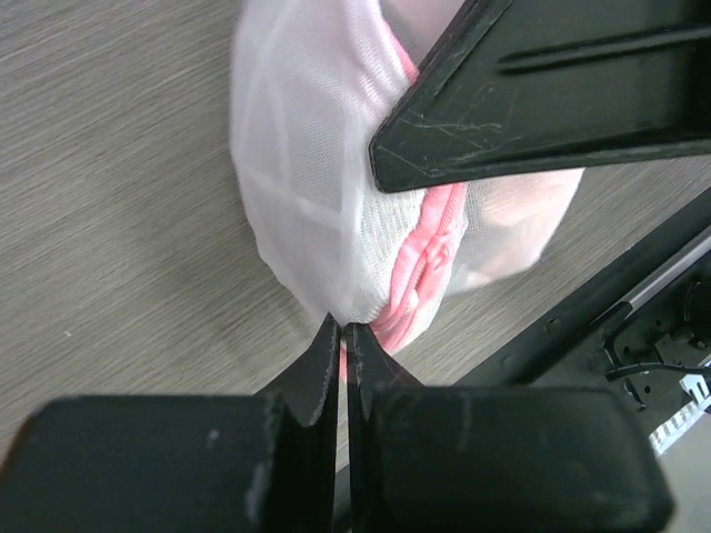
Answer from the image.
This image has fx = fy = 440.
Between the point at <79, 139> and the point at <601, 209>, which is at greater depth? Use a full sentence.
Ranking the point at <79, 139> and the point at <601, 209> by depth, the farther comes out as the point at <601, 209>.
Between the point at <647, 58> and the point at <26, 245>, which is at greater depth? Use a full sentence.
Ranking the point at <647, 58> and the point at <26, 245> by depth, the farther comes out as the point at <26, 245>.
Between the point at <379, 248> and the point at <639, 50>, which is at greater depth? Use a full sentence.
Ranking the point at <379, 248> and the point at <639, 50> by depth, the farther comes out as the point at <379, 248>.
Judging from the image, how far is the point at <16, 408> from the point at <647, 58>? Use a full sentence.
The actual distance between the point at <16, 408> and the point at <647, 58> is close to 33.3 centimeters.
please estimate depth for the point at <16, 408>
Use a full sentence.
The camera is separated from the point at <16, 408> by 25.3 centimeters.
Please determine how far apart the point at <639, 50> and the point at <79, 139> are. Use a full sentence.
From the point at <639, 50> to the point at <79, 139> it is 28.9 centimeters.
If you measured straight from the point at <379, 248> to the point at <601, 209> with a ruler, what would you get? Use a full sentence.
Between the point at <379, 248> and the point at <601, 209>, the distance is 30.8 centimeters.
